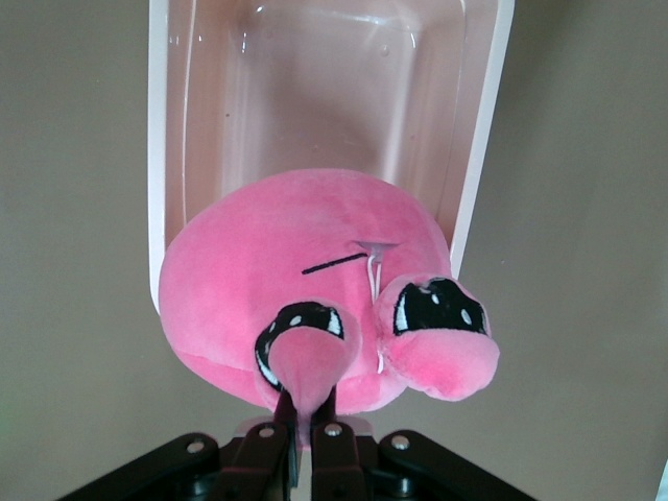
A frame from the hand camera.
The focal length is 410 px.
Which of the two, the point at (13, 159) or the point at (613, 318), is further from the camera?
The point at (613, 318) is further.
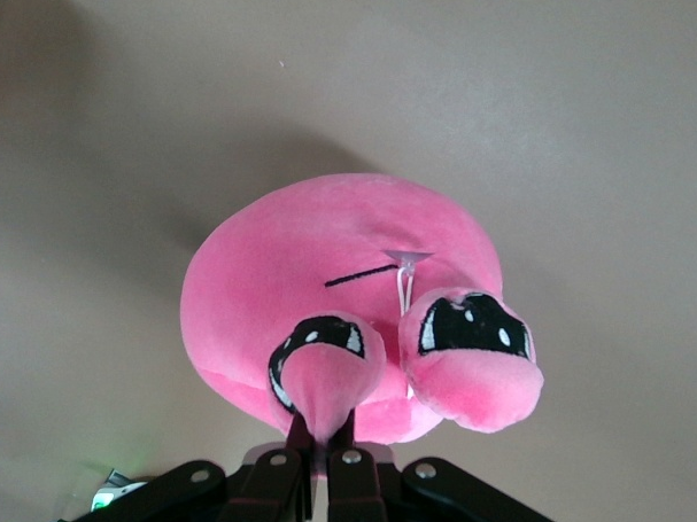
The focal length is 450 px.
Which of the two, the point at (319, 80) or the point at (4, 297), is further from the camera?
The point at (4, 297) is further.
